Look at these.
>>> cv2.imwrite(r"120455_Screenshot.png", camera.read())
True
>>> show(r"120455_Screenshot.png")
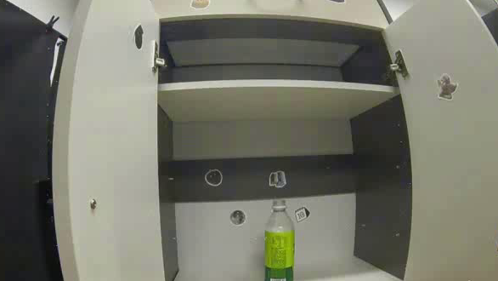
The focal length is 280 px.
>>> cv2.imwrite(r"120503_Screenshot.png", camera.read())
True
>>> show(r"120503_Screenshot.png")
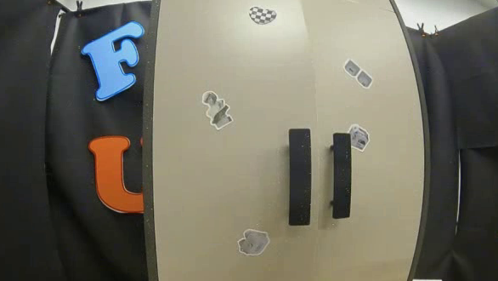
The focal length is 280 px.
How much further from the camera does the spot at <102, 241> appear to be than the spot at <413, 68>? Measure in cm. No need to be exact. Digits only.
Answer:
38
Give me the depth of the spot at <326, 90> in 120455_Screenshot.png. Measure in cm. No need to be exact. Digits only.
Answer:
50
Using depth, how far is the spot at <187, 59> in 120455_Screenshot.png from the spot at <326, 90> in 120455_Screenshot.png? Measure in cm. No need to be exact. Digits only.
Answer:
36
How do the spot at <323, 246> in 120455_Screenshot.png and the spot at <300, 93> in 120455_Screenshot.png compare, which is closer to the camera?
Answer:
spot at <300, 93> in 120455_Screenshot.png
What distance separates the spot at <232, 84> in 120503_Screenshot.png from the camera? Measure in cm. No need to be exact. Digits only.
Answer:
39
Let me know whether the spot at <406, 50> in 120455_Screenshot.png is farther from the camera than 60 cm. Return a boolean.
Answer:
False
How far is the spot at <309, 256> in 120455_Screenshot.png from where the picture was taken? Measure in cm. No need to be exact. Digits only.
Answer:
70
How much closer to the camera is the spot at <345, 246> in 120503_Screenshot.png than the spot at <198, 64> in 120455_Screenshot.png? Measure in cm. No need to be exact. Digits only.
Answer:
29
